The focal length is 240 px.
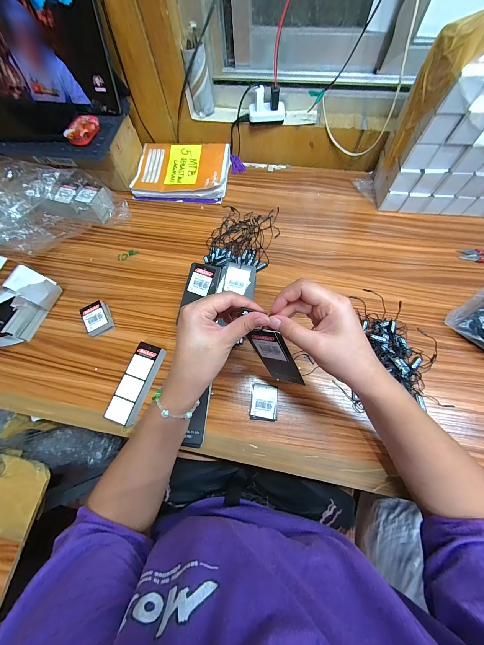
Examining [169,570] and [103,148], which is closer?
[169,570]

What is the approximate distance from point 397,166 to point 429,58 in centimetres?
13.5

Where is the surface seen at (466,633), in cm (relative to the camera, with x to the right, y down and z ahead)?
(16.5, 22.8, 17.8)

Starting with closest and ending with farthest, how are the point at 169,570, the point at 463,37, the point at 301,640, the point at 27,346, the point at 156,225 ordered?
the point at 301,640 < the point at 169,570 < the point at 463,37 < the point at 27,346 < the point at 156,225

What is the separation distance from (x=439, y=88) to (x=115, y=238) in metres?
0.575

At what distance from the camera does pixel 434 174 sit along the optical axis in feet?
1.369

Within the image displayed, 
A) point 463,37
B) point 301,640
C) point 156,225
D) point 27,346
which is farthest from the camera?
point 156,225

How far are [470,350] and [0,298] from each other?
0.756m

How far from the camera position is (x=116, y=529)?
0.249 metres

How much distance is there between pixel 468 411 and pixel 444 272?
241mm

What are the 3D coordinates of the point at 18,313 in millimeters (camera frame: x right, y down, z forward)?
(-366, -15, 397)

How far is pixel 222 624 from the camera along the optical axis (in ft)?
0.537

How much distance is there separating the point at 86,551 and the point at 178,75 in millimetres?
718

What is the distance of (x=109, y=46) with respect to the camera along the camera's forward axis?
1.356 feet

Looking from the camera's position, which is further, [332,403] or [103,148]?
[103,148]

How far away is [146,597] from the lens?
17.7 cm

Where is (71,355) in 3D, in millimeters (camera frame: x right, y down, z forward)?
(-298, 58, 424)

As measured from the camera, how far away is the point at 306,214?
511 millimetres

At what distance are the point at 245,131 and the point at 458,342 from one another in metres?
0.578

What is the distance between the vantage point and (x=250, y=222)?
504mm

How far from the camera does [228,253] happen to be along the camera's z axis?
1.535ft

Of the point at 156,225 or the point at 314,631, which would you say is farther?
the point at 156,225

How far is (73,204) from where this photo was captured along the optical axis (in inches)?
19.25
